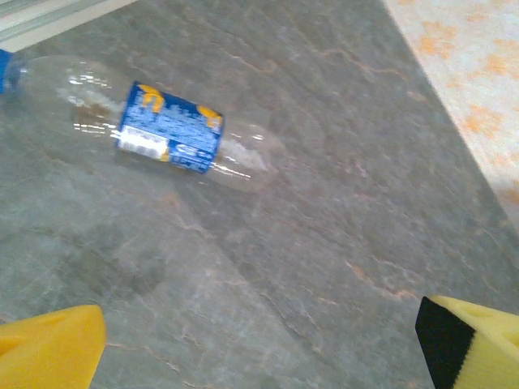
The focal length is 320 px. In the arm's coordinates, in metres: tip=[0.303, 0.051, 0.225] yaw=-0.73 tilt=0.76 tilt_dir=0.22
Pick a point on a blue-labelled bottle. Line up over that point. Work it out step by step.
Blue-labelled bottle: pixel (85, 103)
Going straight down, the gripper lands at: (145, 266)
Offset right in the image ≈ -0.055 m
Offset up in the image ≈ 0.124 m
Image right, in the arm's axes = (cos(yaw), sin(yaw)) = (cos(-0.73), sin(-0.73)) = (0.745, -0.667)
Image up, in the arm's axes = (-sin(yaw), cos(yaw)) = (0.667, 0.745)
Move = offset right × image right + offset up × image up = -0.055 × (0.745, -0.667) + 0.124 × (0.667, 0.745) = (0.042, 0.129) m
New position = tip + move = (0.303, 0.051) + (0.042, 0.129) = (0.345, 0.180) m
Distance to move = √(0.042² + 0.129²) = 0.136 m
Lined up before the move (within 0.02 m)? 0.136 ≥ 0.02, so no
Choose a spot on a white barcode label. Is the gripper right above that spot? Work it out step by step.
White barcode label: pixel (138, 141)
Going straight down, the gripper lands at: (145, 266)
Offset right in the image ≈ -0.016 m
Offset up in the image ≈ 0.099 m
Image right, in the arm's axes = (cos(yaw), sin(yaw)) = (cos(-0.73), sin(-0.73)) = (0.745, -0.667)
Image up, in the arm's axes = (-sin(yaw), cos(yaw)) = (0.667, 0.745)
Move = offset right × image right + offset up × image up = -0.016 × (0.745, -0.667) + 0.099 × (0.667, 0.745) = (0.054, 0.084) m
New position = tip + move = (0.303, 0.051) + (0.054, 0.084) = (0.357, 0.135) m
Distance to move = √(0.054² + 0.084²) = 0.100 m
Lined up (within 0.02 m)? 0.100 ≥ 0.02, so no
